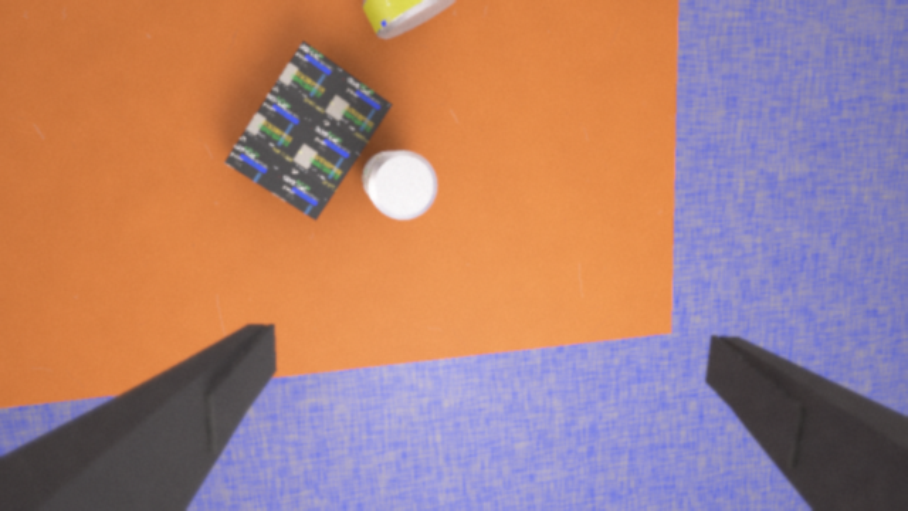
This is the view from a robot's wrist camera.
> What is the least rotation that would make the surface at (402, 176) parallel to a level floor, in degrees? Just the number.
0
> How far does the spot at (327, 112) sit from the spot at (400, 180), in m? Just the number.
0.117
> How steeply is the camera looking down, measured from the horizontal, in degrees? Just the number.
75
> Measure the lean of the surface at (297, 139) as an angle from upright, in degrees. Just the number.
90
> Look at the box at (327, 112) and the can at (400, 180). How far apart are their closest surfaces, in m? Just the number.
0.011
